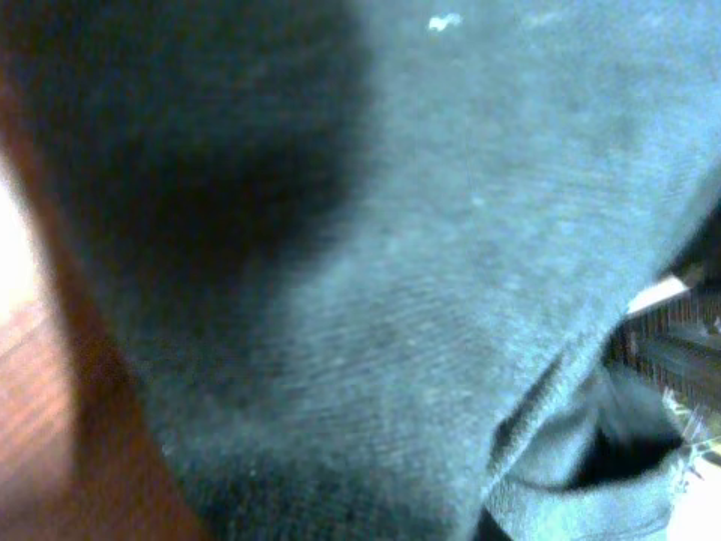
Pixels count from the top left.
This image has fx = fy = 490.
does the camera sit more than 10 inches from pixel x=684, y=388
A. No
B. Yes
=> A
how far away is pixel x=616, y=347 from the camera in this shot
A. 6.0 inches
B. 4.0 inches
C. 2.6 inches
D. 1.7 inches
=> A
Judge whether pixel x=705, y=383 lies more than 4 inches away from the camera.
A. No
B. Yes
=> B
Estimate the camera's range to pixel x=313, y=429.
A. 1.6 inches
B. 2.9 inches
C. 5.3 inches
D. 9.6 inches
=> B
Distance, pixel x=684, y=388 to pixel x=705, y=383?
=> 0.2 inches
